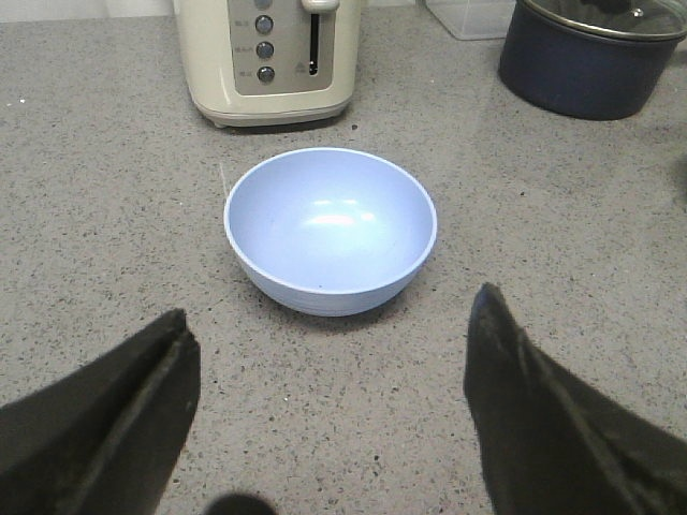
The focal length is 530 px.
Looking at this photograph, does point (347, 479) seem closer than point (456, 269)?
Yes

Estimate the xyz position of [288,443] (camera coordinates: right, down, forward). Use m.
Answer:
(-0.030, 0.111, 0.283)

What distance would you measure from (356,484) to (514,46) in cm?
44.8

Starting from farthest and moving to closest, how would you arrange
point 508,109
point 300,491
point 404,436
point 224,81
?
point 508,109 → point 224,81 → point 404,436 → point 300,491

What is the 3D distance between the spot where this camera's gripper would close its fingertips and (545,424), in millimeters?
46

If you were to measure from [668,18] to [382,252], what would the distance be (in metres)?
0.370

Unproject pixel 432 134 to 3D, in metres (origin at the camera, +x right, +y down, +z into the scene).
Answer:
(0.083, -0.095, 0.499)

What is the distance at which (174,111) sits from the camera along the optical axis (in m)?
0.499

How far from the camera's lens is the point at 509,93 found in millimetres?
561

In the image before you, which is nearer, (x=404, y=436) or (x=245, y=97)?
(x=404, y=436)

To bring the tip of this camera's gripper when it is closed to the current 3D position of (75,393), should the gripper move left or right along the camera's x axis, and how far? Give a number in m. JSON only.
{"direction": "left", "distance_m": 0.037}

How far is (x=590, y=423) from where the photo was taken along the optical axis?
76 mm

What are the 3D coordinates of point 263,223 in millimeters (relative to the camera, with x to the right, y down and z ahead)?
(-56, -8, 366)

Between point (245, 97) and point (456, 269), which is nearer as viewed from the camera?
point (456, 269)

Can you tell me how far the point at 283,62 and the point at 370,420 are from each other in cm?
28.5

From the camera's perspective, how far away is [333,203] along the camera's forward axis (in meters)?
0.389

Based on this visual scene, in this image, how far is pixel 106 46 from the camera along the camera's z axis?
0.578 metres

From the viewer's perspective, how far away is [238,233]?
33.3 centimetres

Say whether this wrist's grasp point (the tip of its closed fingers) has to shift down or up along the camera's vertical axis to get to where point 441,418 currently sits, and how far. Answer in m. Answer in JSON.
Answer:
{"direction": "down", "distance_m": 0.070}

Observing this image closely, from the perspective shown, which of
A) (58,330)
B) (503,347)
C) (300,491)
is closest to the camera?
(503,347)

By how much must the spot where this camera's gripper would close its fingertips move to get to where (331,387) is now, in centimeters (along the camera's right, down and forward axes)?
(-0.7, 5.5, 19.2)

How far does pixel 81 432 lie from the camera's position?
0.065 meters

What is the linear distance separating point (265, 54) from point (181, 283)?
0.632ft

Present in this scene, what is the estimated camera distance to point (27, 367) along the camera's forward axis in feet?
1.002

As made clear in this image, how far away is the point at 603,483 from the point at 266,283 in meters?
0.244

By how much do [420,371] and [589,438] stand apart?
0.836 feet

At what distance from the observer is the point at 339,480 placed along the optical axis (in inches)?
10.72
